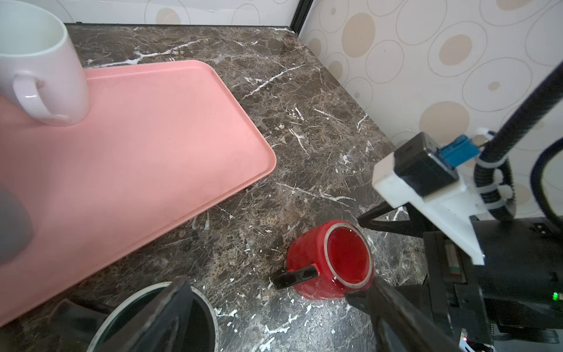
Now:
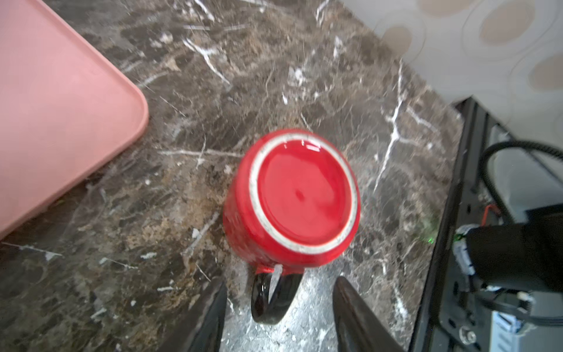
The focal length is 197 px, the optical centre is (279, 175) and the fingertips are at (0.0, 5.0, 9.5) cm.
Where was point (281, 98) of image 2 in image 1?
[335, 169]
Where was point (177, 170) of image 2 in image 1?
[282, 193]
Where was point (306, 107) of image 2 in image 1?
[348, 177]
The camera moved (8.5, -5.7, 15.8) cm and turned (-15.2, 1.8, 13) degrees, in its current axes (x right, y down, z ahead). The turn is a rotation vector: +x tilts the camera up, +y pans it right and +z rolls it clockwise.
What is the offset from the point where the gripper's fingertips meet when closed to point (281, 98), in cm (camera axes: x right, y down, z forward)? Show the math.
In image 1: (335, 169)
Lens distortion: small
Corrected for the turn = (335, 169) rotated by (15.2, -1.8, -13) degrees = (322, 103)
Shift in x = 322 - 281 = 41 px
Pixels from centre = 322 - 279 = 43 px
Depth = (focal length * move right - pixels from centre * move ahead) / shift = (197 * 8.5 - 43 * 15.8) / 41 = (1674.5 - 679.4) / 41 = 995.1 / 41 = 24.3 cm
Right of the camera: about 0.3 cm
Down from the camera: about -8.9 cm
Offset = (right, down, depth) - fingertips = (0.3, -8.9, 24.3) - (0.0, 5.0, 9.5) = (0.3, -13.9, 14.8) cm
Between the fingers? no
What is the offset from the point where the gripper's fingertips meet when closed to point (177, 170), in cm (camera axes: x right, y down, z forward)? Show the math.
In image 1: (282, 193)
Lens distortion: small
Corrected for the turn = (282, 193) rotated by (15.2, -1.8, -13) degrees = (274, 140)
Shift in x = 274 - 177 = 97 px
Pixels from centre = 274 - 279 = -5 px
Depth = (focal length * move right - pixels from centre * move ahead) / shift = (197 * 8.5 - (-5) * 15.8) / 97 = (1674.5 - (-79)) / 97 = 1753.5 / 97 = 18.1 cm
Right of the camera = (x - centre x) * depth / focal length = (177 - 279) * 18.1 / 197 = -9.4 cm
Down from the camera = (y - centre y) * depth / focal length = (170 - 175) * 18.1 / 197 = -0.5 cm
Offset = (right, down, depth) - fingertips = (-9.4, -0.5, 18.1) - (0.0, 5.0, 9.5) = (-9.4, -5.5, 8.6) cm
Between the fingers? no
